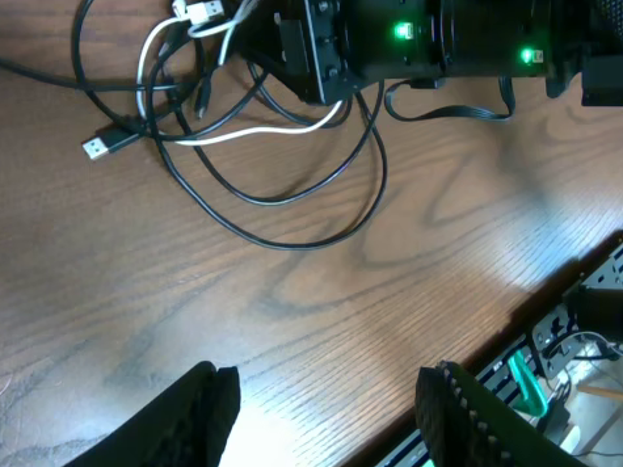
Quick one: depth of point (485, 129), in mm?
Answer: Somewhere near 490mm.
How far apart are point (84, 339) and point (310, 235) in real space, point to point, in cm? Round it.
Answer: Looks like 19cm.
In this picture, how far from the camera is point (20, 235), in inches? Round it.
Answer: Its depth is about 11in.
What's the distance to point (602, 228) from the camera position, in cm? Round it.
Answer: Its depth is about 59cm.
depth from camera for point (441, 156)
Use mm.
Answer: It's 454mm away.
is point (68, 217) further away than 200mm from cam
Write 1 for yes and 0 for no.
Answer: 1
